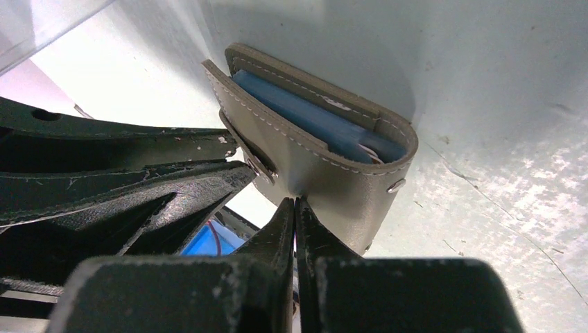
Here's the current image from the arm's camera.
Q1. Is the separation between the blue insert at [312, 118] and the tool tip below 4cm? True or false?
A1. false

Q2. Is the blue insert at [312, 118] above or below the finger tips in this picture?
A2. above

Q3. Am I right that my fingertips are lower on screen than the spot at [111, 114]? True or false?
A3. true

